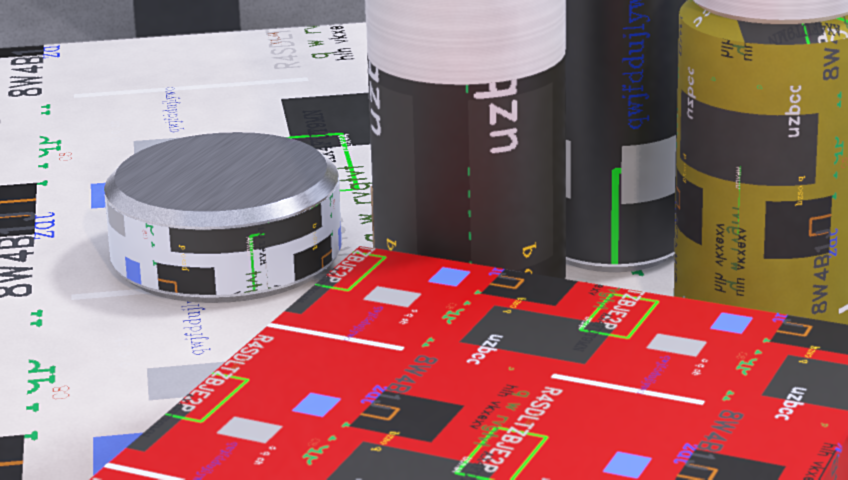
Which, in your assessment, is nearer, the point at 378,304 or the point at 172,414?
the point at 172,414

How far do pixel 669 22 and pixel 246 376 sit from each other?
243 millimetres

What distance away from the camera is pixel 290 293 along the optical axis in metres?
0.790

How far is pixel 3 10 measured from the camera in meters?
3.460

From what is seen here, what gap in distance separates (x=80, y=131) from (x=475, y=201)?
1.078 feet

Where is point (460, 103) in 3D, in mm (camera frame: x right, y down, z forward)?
(11, -40, 648)

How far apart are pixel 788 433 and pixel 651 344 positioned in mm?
59

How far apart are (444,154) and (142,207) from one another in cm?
16.2

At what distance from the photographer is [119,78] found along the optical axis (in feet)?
3.300

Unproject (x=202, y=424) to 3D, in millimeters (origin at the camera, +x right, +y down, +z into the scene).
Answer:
(-57, 47, 568)

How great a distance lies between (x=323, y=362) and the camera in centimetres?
59.9

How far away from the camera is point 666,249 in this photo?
31.41 inches

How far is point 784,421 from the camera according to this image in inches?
22.10

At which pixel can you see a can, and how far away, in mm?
(223,216), 770 mm

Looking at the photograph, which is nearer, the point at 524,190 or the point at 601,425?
the point at 601,425

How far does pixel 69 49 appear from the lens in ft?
3.430

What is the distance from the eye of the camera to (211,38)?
105.5cm

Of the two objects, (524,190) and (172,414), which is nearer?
(172,414)
